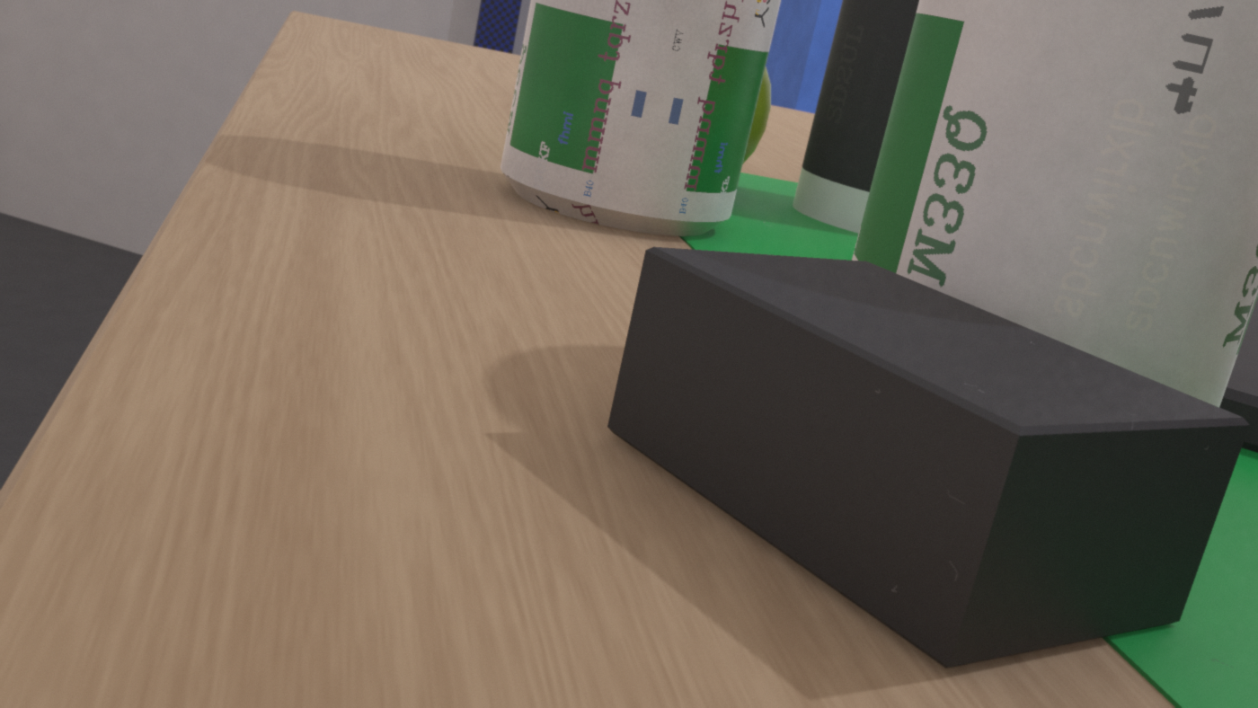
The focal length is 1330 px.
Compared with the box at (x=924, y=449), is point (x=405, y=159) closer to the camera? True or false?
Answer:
false
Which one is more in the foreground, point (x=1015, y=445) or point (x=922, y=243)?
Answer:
point (x=1015, y=445)
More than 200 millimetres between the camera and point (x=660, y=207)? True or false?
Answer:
true
